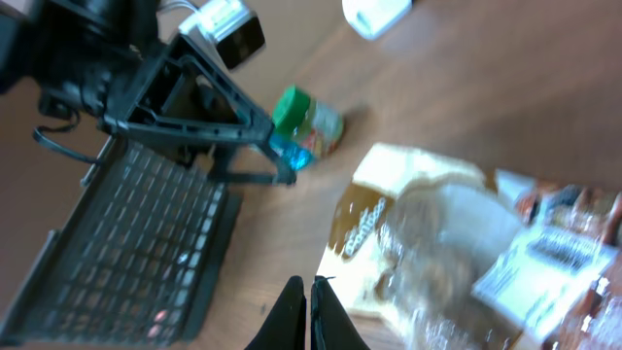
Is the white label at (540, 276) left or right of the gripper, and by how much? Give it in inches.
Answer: 4.3 inches right.
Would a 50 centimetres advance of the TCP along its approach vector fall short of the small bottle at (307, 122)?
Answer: Nope.
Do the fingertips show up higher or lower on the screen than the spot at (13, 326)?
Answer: Higher.
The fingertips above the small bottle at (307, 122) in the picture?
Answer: Nope.
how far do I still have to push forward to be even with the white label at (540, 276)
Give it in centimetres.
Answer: About 4.1 centimetres.
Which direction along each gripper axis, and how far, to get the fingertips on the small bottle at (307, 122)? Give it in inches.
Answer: 0.1 inches left, 1.3 inches down and 12.4 inches forward.
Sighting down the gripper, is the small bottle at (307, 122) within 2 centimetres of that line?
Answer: Nope.
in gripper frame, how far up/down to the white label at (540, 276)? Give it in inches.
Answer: 1.3 inches down.
